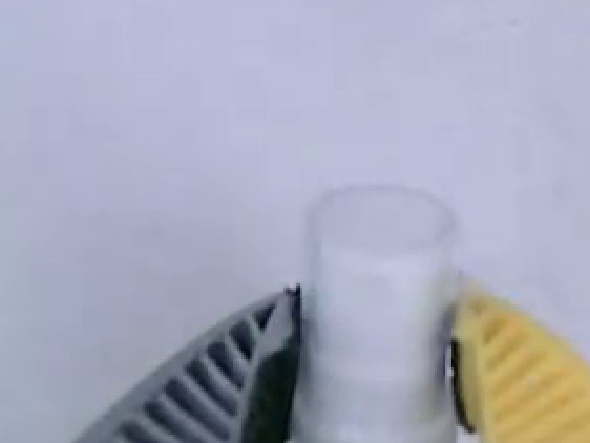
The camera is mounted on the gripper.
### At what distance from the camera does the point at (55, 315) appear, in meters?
around 0.342 meters

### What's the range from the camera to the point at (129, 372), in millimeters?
around 335 millimeters

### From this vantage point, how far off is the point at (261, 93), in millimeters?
around 276 millimeters

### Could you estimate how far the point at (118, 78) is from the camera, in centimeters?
around 29.7 centimeters

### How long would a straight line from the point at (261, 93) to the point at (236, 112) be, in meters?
around 0.011 meters

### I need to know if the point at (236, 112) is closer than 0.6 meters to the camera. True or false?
true

